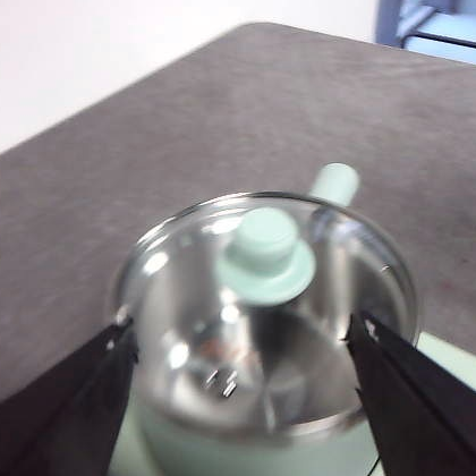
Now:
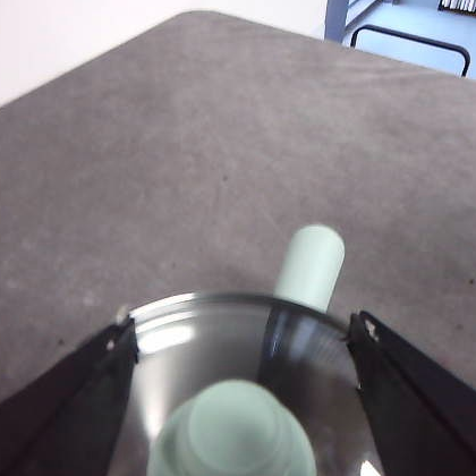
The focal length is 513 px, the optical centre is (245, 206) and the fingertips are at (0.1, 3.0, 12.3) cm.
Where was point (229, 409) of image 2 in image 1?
[266, 218]
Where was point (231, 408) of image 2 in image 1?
[268, 218]
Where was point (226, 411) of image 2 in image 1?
[265, 219]
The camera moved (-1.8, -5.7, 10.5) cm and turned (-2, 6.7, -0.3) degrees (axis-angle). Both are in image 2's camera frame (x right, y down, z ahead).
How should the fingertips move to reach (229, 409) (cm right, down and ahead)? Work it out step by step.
Same point in image 1: (266, 218)
Lens distortion: small
With the camera's turn undone = (266, 218) rotated by (2, -6.7, 0.3) degrees = (206, 200)
Parallax in y = 200 - 409 = -209 px
Pixels from centre = 200 - 206 = -6 px
Depth = (focal length * move down - pixels from centre * move ahead) / parallax = (513 * (-5.7) - (-6) * 10.5) / (-209) = (-2924.1 - (-63)) / (-209) = -2861.1 / (-209) = 13.7 cm
Right of the camera = (x - centre x) * depth / focal length = (229 - 245) * 13.7 / 513 = -0.4 cm
Down from the camera = (y - centre y) * depth / focal length = (409 - 206) * 13.7 / 513 = 5.4 cm
From the fingertips = (right, down, depth) - fingertips = (-0.4, 5.4, 13.7) - (0.1, 3.0, 12.3) = (-0.5, 2.4, 1.4) cm
If I closed now, would that point be between the fingertips? no
